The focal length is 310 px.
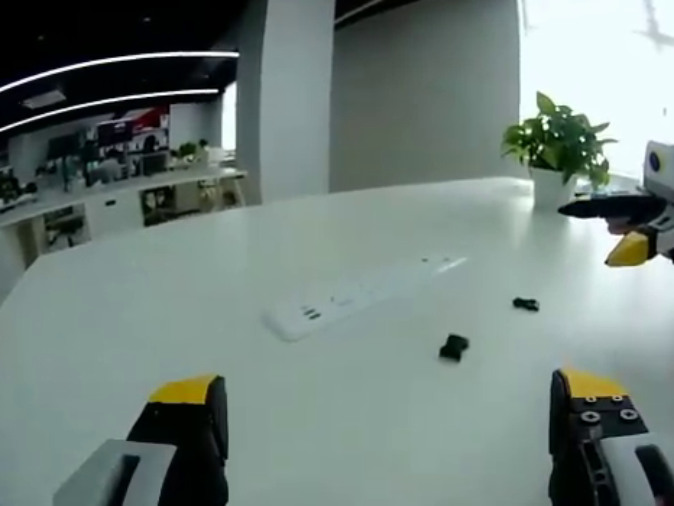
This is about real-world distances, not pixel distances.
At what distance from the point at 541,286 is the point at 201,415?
39.4cm

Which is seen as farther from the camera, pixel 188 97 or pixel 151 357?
pixel 188 97

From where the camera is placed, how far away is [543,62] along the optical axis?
165.9 cm

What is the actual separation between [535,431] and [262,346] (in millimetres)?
229

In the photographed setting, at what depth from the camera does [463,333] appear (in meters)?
0.263

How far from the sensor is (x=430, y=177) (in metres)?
2.653

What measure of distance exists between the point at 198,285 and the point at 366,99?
3136 millimetres

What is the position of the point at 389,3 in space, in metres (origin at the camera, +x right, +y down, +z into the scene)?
(0.437, -2.540, 2.332)

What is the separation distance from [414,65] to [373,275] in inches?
110.10

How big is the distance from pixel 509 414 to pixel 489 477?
0.185ft

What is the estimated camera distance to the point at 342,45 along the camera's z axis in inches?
118.73

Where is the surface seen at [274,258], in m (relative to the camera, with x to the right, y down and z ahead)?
(-0.097, 0.008, 0.464)

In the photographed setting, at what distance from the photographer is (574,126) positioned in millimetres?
634

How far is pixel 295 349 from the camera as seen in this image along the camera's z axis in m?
0.259

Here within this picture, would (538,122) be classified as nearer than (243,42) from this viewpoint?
Yes

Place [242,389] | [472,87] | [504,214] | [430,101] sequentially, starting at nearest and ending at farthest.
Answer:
1. [242,389]
2. [504,214]
3. [472,87]
4. [430,101]

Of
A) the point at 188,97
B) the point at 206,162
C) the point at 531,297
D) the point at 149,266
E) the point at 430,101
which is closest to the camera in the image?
the point at 531,297

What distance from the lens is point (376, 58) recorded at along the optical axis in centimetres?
272.1

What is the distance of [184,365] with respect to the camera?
0.231 meters

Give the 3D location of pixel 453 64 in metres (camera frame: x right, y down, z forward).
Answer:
(0.965, -1.647, 2.158)

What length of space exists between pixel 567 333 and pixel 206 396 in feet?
1.014

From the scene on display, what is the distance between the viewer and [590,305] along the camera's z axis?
0.270m

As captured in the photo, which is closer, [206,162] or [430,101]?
[430,101]
